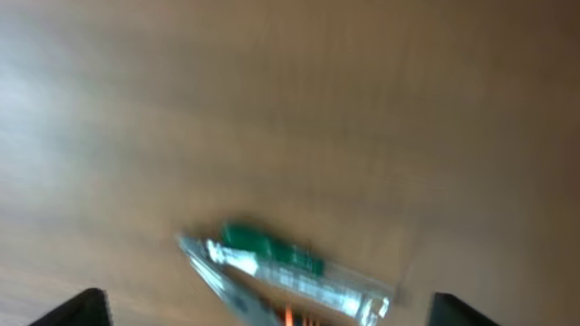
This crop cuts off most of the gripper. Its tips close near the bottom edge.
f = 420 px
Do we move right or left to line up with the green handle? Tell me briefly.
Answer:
Left for the green handle.
